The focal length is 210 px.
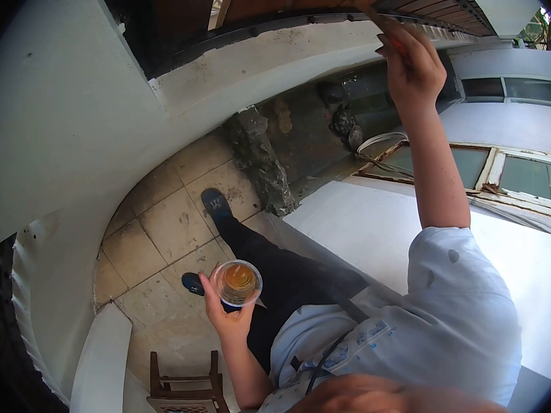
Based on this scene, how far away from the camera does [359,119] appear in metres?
1.573

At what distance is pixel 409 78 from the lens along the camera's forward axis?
0.177m

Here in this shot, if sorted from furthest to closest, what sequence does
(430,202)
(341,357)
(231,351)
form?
(231,351), (430,202), (341,357)

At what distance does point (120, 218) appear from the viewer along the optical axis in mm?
933

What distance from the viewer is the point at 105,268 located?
92.7 centimetres

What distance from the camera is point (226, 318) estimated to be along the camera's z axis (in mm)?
340

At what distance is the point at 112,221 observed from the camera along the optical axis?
2.985 ft

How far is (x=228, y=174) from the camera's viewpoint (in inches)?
44.26

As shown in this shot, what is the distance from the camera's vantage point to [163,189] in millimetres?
1017

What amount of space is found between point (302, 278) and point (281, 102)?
1128mm

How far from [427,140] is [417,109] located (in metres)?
0.048

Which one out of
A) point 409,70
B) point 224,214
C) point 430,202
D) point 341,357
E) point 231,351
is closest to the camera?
point 409,70

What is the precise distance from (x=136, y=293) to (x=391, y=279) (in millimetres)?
1337

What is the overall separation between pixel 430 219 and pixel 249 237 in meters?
0.729

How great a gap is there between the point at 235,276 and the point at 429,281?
0.365 m

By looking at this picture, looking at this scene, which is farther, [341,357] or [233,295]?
[233,295]

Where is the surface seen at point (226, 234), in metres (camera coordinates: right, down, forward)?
(-0.229, 0.133, 0.972)

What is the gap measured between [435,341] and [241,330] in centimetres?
32.2

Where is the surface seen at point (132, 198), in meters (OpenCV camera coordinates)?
(-0.773, -0.039, 0.954)

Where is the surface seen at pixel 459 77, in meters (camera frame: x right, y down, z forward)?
(2.735, -1.918, 1.760)

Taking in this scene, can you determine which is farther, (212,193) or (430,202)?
(212,193)

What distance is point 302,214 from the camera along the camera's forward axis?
944mm

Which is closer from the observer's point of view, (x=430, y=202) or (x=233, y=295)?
(x=430, y=202)
